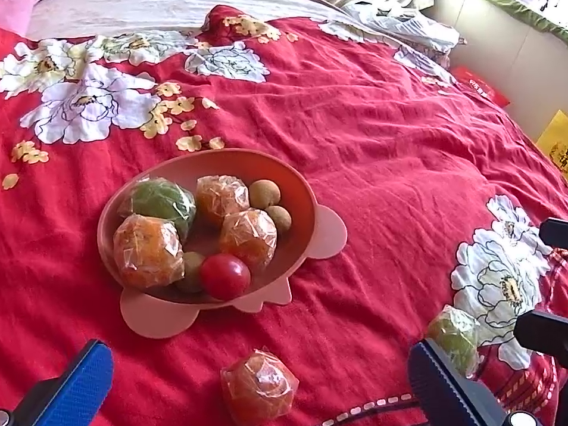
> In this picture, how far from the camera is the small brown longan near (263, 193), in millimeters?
~266 millimeters.
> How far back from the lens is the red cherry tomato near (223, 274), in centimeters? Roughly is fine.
~21 centimeters.
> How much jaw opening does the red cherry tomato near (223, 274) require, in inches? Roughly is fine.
~1 inch.
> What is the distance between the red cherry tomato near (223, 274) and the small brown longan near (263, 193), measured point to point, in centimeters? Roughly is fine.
~8 centimeters.
